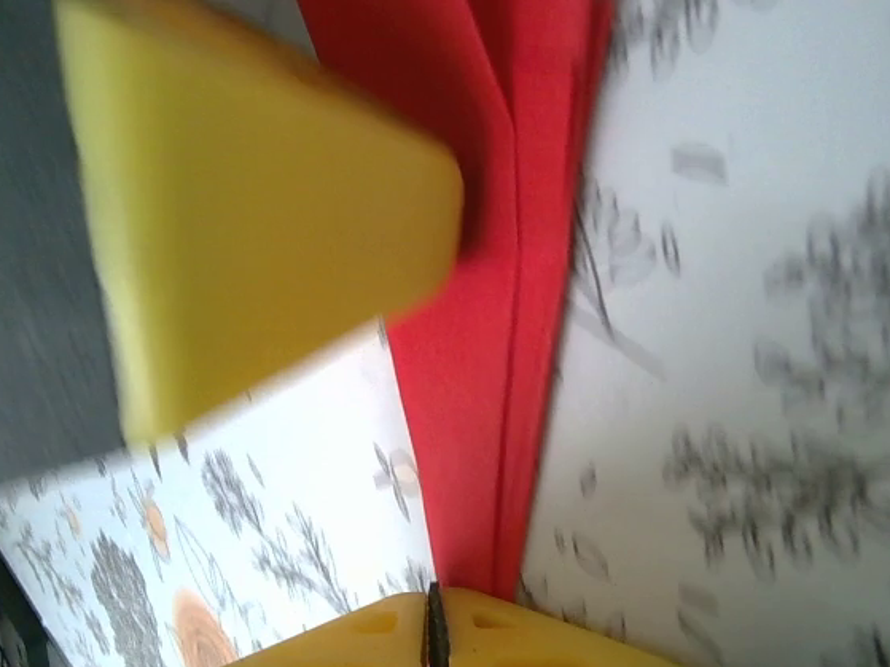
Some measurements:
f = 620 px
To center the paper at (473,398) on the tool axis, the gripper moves 0.4 cm right and 3.7 cm up.
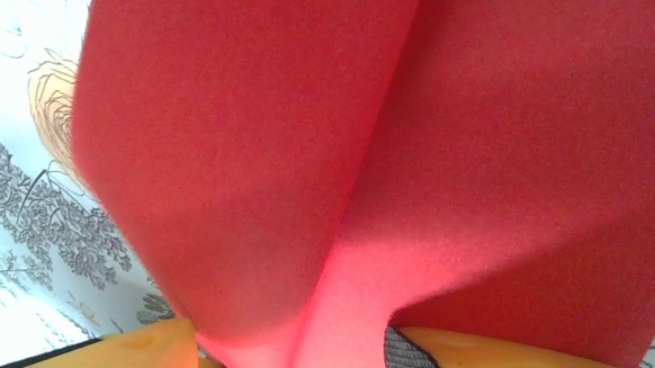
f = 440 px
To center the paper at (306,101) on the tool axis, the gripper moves 0.0 cm right and 5.1 cm up.
